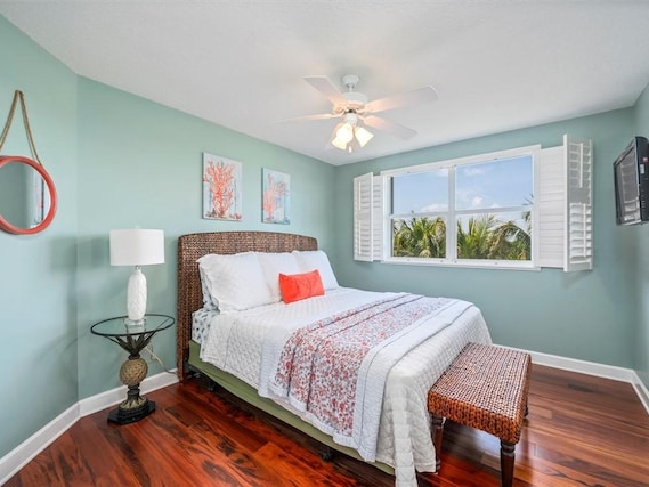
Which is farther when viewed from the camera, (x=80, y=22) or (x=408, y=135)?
(x=408, y=135)

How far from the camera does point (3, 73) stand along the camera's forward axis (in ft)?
5.32

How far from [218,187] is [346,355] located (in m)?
2.22

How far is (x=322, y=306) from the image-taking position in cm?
262

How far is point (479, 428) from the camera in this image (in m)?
1.39

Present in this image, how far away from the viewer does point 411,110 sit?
269 centimetres

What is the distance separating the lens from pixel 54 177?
1942mm

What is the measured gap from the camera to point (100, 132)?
2250mm

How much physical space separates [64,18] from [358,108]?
1751mm

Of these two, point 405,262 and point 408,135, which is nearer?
point 408,135

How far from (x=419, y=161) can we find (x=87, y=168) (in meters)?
3.47

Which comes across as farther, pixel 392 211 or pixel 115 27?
pixel 392 211

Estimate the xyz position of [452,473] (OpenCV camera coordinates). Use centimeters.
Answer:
(70, 126, 163)

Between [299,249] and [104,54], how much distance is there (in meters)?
2.65

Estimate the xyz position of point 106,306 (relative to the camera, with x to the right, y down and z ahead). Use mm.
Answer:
(-1678, 483, 2258)

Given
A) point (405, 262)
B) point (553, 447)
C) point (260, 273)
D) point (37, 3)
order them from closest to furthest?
1. point (37, 3)
2. point (553, 447)
3. point (260, 273)
4. point (405, 262)

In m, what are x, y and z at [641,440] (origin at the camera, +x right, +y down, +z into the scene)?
(2.00, 1.25, 1.90)

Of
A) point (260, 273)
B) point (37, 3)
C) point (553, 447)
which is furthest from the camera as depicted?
point (260, 273)

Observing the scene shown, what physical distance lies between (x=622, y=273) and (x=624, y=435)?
146cm

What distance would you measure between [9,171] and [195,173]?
136 centimetres

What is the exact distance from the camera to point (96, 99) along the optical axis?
2.23 m

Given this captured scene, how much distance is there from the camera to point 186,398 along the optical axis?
2.40m

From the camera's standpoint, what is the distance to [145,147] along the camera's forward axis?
99.0 inches
